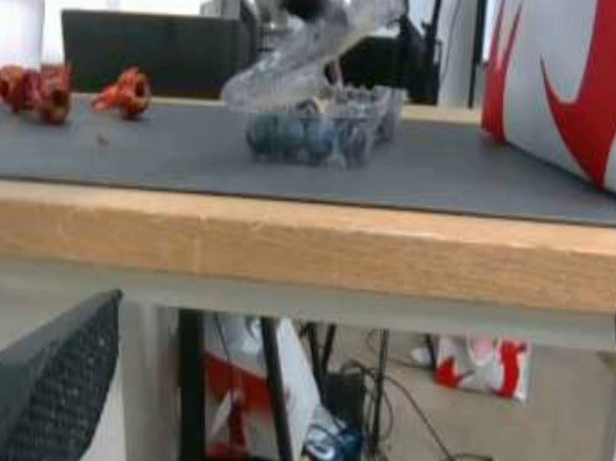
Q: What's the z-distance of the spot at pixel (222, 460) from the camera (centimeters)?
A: 140
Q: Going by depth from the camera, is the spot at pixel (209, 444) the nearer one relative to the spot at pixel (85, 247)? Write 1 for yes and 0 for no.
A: 0
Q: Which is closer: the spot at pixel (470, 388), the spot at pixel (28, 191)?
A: spot at pixel (28, 191)
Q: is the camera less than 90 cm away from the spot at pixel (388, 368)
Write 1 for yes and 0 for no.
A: 0
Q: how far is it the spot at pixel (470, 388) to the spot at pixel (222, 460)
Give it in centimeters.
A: 92
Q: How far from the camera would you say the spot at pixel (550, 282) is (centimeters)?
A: 25
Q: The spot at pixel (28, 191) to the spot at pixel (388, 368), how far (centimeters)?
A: 180
